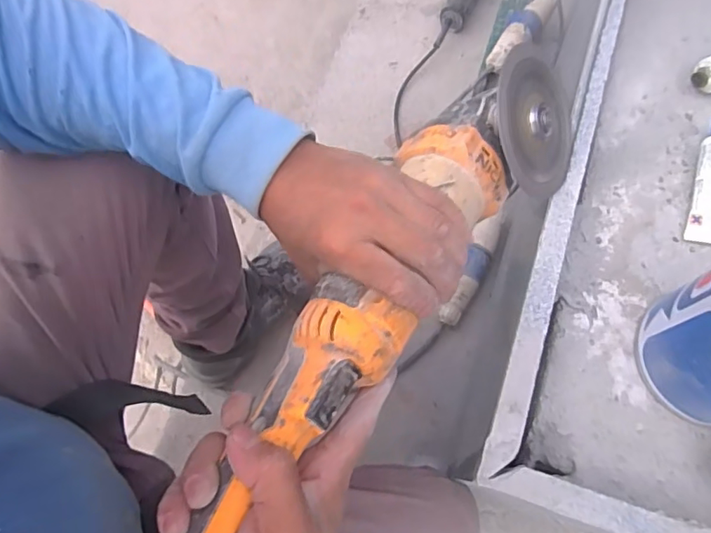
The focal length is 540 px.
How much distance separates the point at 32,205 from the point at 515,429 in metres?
0.365

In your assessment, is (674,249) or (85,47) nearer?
(85,47)

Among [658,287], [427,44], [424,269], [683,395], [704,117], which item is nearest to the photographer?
[424,269]

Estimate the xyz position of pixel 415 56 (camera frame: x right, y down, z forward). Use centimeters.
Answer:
(11.3, -39.4, 100.6)

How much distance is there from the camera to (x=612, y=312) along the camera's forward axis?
15.79 inches

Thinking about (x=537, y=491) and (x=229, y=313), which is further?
(x=229, y=313)

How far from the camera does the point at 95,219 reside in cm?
41.7

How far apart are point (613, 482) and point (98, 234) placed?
413 millimetres

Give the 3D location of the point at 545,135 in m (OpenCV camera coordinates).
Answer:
(0.135, -0.093, 0.372)

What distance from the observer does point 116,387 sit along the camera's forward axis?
479mm

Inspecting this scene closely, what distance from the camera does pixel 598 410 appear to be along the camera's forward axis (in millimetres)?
377

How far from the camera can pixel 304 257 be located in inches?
13.00

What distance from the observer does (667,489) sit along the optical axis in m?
0.355

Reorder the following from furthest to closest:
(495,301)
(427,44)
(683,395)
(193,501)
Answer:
(427,44) > (495,301) > (683,395) > (193,501)

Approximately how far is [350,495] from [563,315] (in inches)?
10.96

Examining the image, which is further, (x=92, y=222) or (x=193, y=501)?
(x=92, y=222)

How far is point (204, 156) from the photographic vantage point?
1.081ft

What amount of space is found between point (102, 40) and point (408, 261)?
0.223 meters

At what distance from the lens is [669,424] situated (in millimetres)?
370

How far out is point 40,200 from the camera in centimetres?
39.9

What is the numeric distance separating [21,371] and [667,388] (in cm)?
47.1

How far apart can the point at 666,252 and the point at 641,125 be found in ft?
0.410

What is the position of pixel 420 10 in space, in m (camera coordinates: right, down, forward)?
(0.130, -0.510, 1.068)
